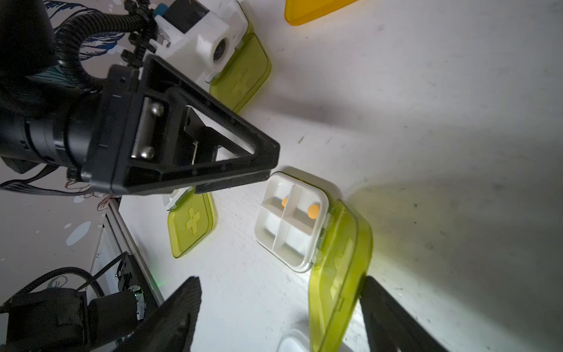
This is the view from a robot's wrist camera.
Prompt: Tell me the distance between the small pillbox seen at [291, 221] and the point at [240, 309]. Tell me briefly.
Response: Approximately 11.5 cm.

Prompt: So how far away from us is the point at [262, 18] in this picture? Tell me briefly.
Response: 24.9 cm from the camera.

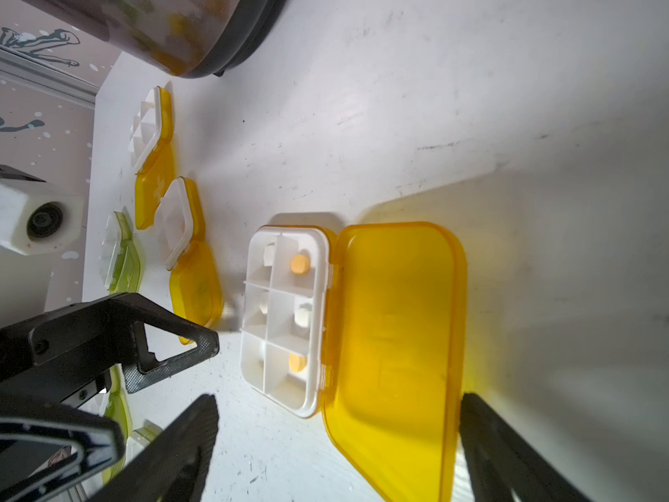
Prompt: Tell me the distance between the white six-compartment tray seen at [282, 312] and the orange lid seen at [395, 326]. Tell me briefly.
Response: Approximately 6.9 cm.

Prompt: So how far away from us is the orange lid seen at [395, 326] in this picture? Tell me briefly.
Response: 12.5 cm from the camera.

